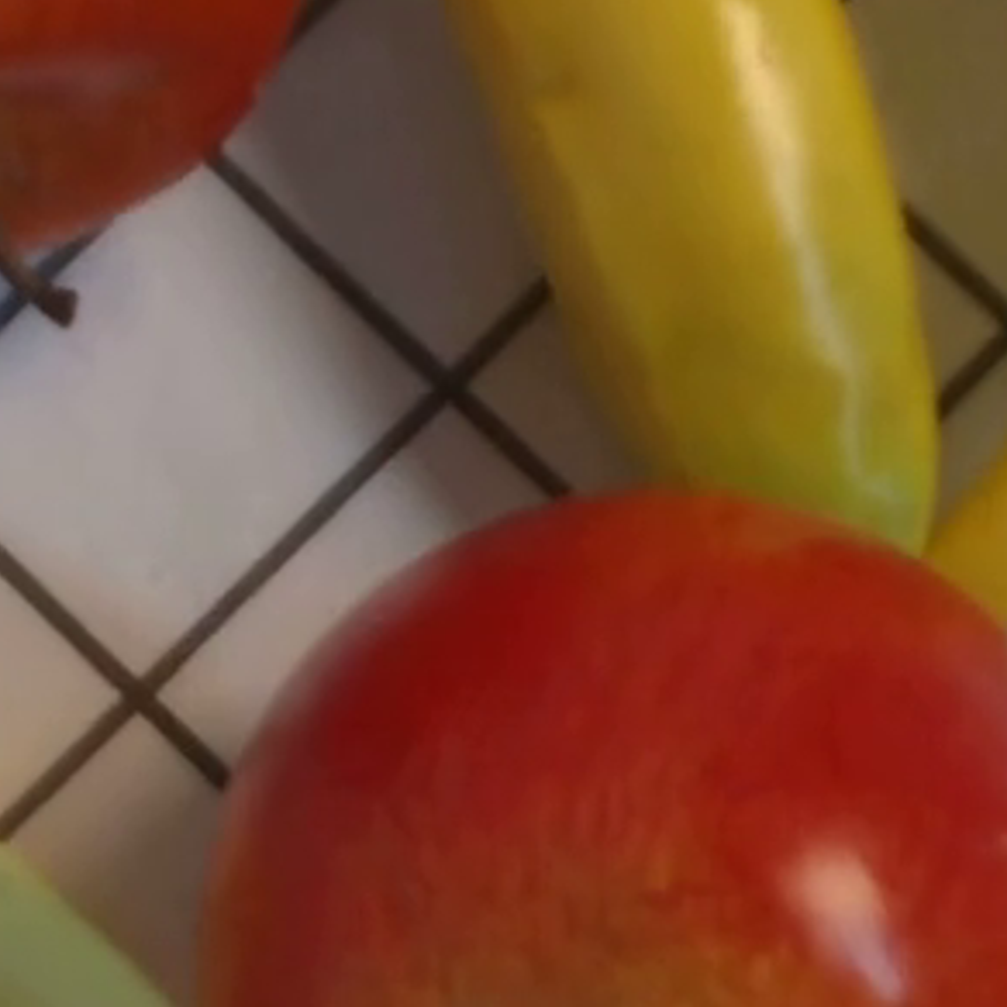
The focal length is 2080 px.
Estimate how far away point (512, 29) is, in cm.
19.4
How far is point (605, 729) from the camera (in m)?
0.155
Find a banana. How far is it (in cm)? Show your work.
Location: (660, 50)
Edge pixels: (546, 268), (882, 133)
Size in pixels = √((882 - 546)² + (268 - 133)²) = 362 px
Real size ≈ 3.3 cm
Depth = focal length × real size / size in pixels = 2080 × 3.3 / 362 = 19.0 cm
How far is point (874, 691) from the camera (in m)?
0.157
